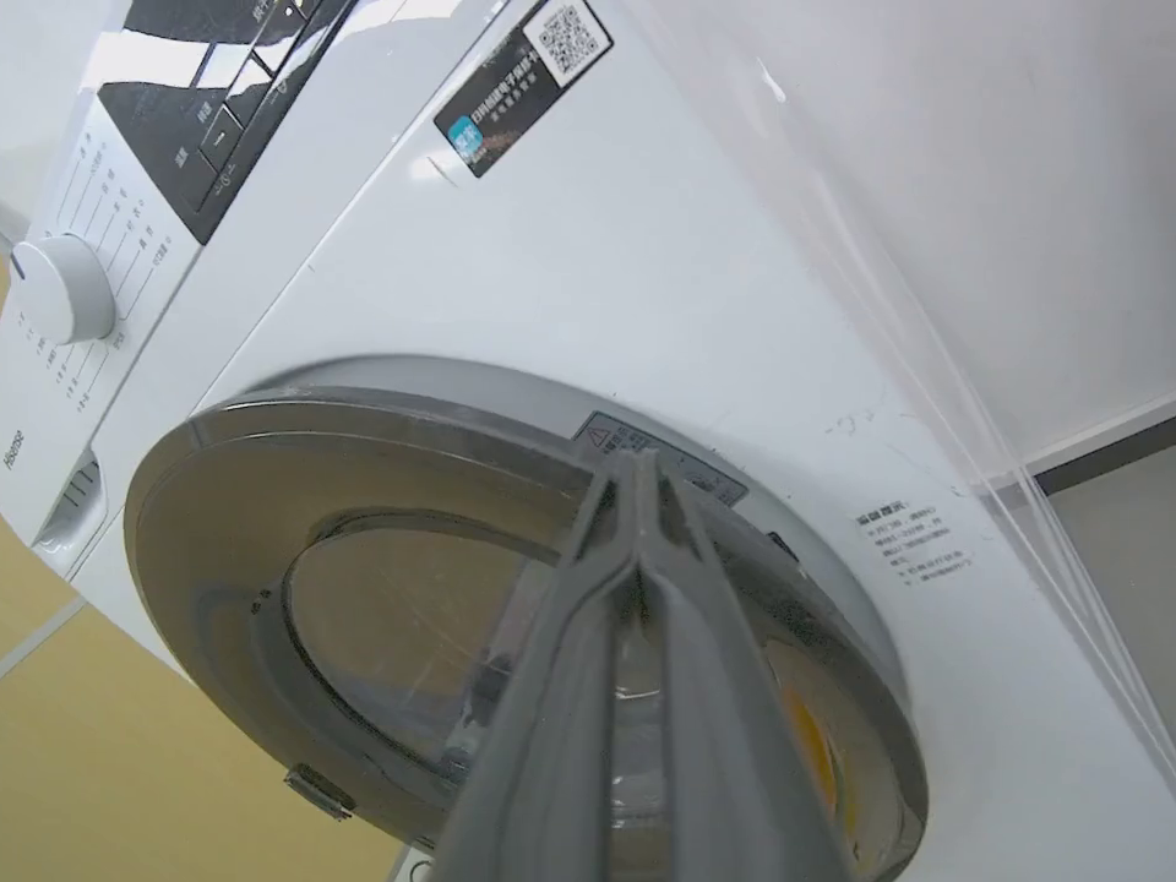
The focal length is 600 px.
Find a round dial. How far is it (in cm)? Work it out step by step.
Location: (64, 290)
Endpoints: (53, 235), (71, 342)
Span in pixels = √((71 − 53)² + (342 − 235)²) = 109 px
Actual span ≈ 5.5 cm
Distance = focal length × actual span / span in pixels = 600 × 5.5 / 109 = 30.3 cm
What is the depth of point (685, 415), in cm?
24.9
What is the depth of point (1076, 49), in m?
0.534
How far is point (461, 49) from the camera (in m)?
0.204
